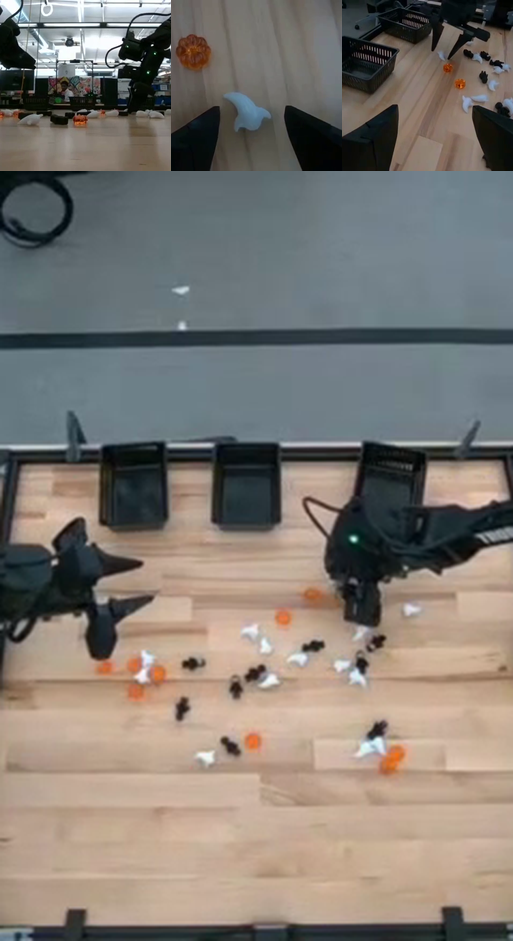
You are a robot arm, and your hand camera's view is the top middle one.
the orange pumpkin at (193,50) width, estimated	2 cm
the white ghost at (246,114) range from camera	11 cm
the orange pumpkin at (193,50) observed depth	10 cm
